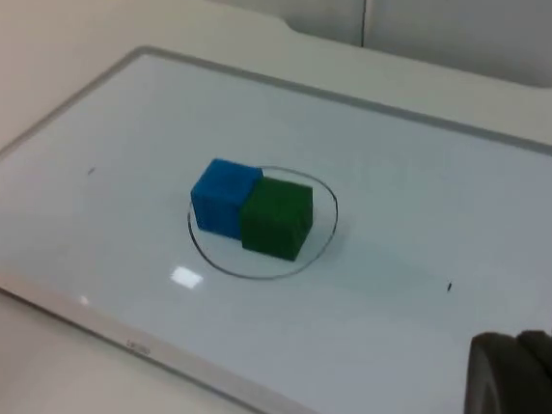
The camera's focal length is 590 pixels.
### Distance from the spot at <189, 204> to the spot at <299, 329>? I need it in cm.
approximately 18.1 cm

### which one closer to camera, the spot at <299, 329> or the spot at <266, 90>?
the spot at <299, 329>

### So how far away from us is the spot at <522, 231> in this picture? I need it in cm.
approximately 52.2 cm

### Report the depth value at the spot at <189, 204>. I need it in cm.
approximately 56.9 cm

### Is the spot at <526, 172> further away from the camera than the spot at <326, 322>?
yes

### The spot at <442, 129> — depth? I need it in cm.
approximately 63.2 cm

